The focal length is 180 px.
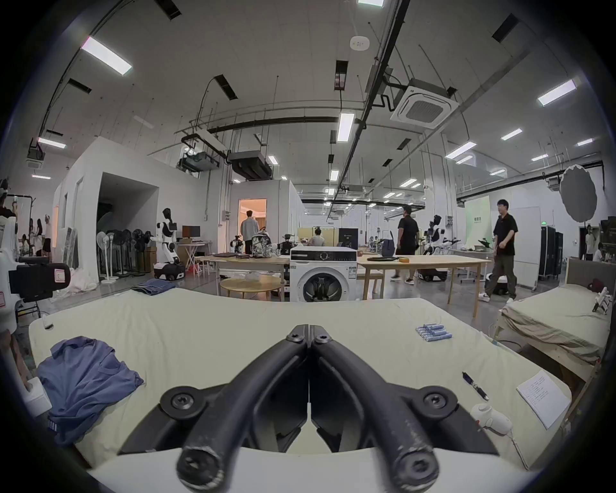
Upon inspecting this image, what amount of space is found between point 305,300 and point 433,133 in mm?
6202

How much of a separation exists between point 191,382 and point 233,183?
24.312ft

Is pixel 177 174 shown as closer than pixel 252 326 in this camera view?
No

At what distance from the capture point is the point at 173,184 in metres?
4.450

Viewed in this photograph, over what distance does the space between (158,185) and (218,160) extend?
257.2 centimetres

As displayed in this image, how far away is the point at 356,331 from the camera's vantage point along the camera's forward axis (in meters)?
0.707

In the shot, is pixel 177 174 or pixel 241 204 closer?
pixel 177 174

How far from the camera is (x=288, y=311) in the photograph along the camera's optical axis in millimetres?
942

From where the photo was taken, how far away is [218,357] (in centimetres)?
48.7

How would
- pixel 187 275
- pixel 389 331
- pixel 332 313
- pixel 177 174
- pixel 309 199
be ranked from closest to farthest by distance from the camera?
pixel 389 331
pixel 332 313
pixel 187 275
pixel 177 174
pixel 309 199

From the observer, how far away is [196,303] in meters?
0.905

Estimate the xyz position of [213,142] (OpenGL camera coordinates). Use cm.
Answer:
(-247.2, 274.0, -386.2)

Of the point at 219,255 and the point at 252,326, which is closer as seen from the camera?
the point at 252,326

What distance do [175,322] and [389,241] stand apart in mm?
2179

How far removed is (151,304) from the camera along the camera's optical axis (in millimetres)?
738

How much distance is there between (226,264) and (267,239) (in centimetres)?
50.5

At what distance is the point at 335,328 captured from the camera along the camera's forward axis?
74.0 cm

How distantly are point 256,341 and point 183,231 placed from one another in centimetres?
548.3

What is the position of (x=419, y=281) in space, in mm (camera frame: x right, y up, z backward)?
(2703, -839, -3847)

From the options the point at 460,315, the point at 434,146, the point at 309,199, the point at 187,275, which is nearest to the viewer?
the point at 460,315

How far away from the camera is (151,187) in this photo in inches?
147.16

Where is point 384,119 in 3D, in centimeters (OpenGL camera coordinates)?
(273.6, 457.0, -514.3)

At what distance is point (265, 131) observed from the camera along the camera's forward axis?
631.3cm
